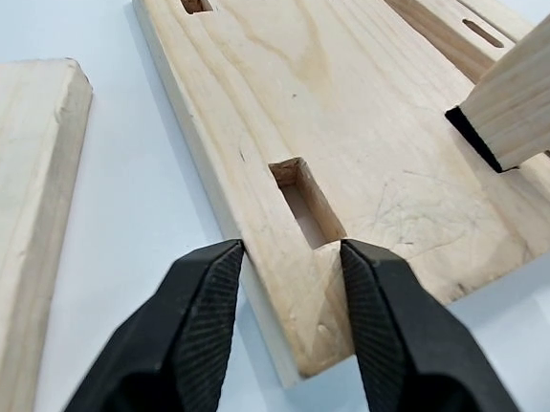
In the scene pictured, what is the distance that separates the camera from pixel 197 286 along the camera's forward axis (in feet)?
0.212

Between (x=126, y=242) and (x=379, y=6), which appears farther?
(x=379, y=6)

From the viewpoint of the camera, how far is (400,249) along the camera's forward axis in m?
0.098

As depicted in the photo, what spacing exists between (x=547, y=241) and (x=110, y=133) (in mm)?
210

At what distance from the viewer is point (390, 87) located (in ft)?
0.473

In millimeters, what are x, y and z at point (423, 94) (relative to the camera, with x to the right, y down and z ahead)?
(73, -55, 144)

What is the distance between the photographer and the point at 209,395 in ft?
0.218

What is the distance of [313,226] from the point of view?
0.115m

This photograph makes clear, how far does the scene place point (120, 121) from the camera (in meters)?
0.171

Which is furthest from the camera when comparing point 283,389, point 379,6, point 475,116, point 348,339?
point 379,6

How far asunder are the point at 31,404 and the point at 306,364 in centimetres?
9.5

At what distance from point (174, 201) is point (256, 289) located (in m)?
0.073

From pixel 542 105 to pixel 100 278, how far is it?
18.5 cm

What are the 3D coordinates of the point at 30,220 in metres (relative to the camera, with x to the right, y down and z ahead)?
(-0.090, 0.006, 0.110)

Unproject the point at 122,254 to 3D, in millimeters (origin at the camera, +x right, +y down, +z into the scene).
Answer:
(-66, 22, 129)

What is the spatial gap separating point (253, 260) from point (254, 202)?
0.072 feet

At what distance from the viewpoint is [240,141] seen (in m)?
0.118

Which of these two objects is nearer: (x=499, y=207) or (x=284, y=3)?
(x=499, y=207)

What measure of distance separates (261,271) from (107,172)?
108 millimetres

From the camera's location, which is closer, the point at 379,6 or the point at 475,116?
the point at 475,116

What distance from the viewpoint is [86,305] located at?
0.116 meters

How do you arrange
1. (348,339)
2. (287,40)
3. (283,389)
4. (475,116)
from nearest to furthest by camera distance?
(348,339)
(283,389)
(475,116)
(287,40)

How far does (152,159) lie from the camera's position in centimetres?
15.9
